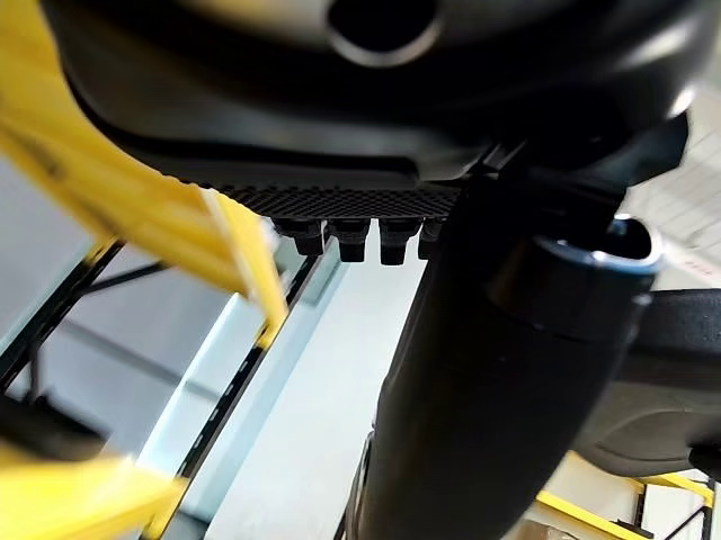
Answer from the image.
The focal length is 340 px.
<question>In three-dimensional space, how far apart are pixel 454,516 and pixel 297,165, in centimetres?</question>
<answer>Around 7.8 cm.</answer>
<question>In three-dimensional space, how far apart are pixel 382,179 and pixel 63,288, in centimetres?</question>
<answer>Around 89.5 cm.</answer>
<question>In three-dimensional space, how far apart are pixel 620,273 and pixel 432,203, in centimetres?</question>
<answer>Around 3.8 cm.</answer>
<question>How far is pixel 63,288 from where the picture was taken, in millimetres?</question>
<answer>Around 694 mm.</answer>
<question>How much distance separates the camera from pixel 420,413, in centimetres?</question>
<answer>Around 6.6 cm.</answer>
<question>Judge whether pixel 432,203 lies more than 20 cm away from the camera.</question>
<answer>No.</answer>
